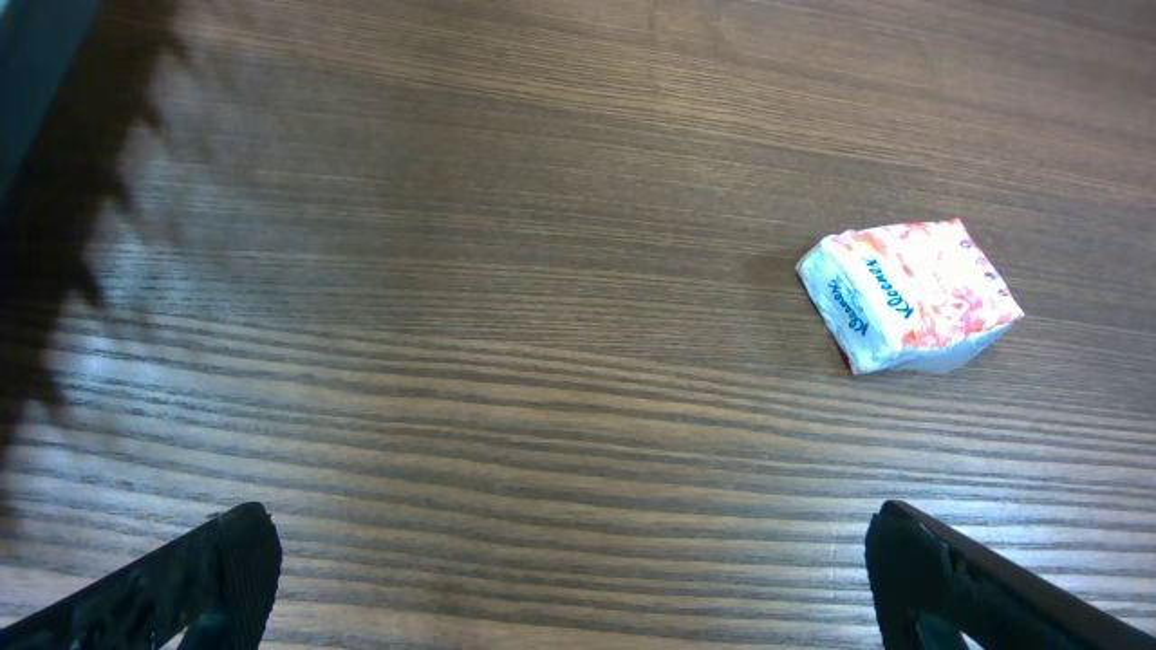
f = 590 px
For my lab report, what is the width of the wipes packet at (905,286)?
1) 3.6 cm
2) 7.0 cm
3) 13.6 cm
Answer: 2
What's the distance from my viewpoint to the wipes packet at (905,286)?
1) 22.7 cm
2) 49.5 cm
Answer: 1
